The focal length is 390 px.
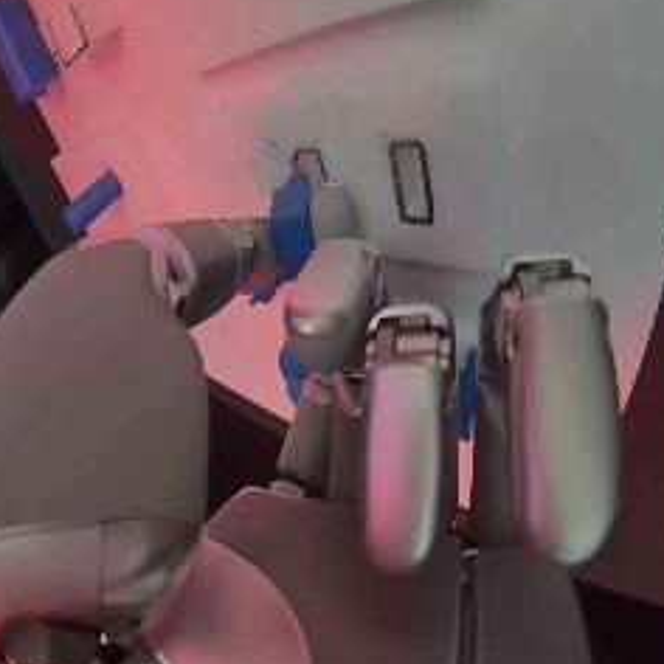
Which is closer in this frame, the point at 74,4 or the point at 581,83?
the point at 581,83

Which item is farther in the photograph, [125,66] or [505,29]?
[125,66]

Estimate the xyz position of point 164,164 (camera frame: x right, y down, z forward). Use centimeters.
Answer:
(-9.2, -7.4, 18.9)

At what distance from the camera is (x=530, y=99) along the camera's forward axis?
3.41 inches

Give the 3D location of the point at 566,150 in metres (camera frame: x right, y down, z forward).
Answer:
(0.065, -0.036, 0.089)

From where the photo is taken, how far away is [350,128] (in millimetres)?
114

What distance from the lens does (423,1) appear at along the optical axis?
84 mm

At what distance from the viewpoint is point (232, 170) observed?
6.26 inches

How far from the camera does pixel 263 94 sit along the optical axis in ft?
0.42

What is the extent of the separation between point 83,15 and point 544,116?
7.22 inches

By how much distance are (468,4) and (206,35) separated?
0.09m

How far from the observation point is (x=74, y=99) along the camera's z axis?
0.652 ft

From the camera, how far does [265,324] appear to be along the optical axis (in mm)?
240

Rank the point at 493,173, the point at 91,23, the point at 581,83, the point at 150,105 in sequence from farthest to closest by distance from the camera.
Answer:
the point at 150,105
the point at 91,23
the point at 493,173
the point at 581,83

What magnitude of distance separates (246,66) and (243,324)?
0.15 meters

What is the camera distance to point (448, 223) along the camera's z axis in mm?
118

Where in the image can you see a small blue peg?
(296, 226)

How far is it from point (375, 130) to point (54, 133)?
0.956 ft
